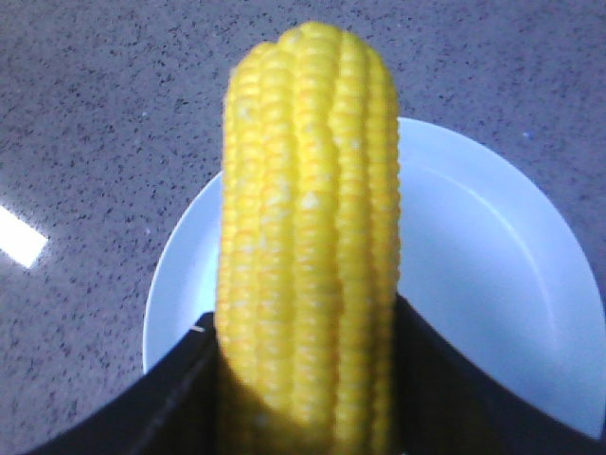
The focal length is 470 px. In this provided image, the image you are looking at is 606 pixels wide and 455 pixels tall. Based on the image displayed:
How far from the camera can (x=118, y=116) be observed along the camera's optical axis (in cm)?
27.6

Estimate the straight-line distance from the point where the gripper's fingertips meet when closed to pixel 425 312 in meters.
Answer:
0.10

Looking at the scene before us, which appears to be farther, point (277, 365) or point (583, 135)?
point (583, 135)

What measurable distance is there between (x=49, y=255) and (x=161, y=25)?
15.4 centimetres

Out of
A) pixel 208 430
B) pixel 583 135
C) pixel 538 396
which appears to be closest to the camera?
pixel 208 430

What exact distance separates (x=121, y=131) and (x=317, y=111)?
0.649 feet

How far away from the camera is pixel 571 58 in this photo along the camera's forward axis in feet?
0.77

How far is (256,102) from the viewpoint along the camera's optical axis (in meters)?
0.11

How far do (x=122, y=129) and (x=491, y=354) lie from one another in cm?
22.5

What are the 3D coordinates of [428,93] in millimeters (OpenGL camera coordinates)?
(66, 64, -242)

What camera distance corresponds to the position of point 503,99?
23.3cm

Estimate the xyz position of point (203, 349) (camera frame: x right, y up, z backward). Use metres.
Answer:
(-0.020, -0.027, -0.096)

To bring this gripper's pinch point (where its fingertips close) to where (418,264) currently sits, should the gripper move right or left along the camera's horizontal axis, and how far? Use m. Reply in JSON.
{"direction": "right", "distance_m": 0.050}

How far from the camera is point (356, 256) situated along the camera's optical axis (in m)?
0.10

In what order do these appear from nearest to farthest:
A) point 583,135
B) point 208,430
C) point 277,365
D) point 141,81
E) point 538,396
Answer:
point 208,430
point 277,365
point 538,396
point 583,135
point 141,81

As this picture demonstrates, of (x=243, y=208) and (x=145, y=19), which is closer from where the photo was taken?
(x=243, y=208)

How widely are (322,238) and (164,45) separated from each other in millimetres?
234

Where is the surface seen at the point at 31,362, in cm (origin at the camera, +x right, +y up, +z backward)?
(-13.4, -7.3, -23.4)

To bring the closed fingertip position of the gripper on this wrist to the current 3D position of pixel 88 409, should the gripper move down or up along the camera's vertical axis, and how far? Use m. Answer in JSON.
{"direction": "down", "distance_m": 0.058}

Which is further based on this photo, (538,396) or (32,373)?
(32,373)

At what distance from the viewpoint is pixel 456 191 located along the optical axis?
0.713ft

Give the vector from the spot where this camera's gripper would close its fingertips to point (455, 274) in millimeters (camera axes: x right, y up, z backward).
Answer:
(66, 6, -90)

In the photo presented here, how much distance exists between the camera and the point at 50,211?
26.3 cm

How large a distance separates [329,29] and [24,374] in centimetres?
22.2

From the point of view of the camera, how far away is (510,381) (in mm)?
189

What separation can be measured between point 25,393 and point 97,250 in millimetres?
76

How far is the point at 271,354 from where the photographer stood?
0.09m
